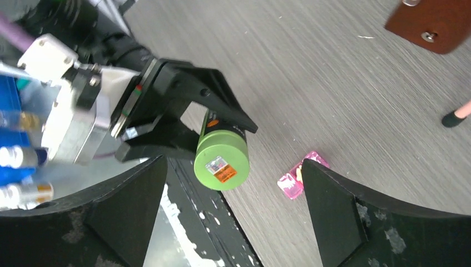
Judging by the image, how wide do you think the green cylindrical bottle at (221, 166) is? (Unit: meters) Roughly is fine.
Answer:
About 0.05 m.
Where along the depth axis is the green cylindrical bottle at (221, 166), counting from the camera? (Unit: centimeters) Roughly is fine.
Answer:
21 cm.
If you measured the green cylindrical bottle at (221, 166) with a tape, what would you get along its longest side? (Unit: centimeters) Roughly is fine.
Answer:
Around 7 cm, longest side.
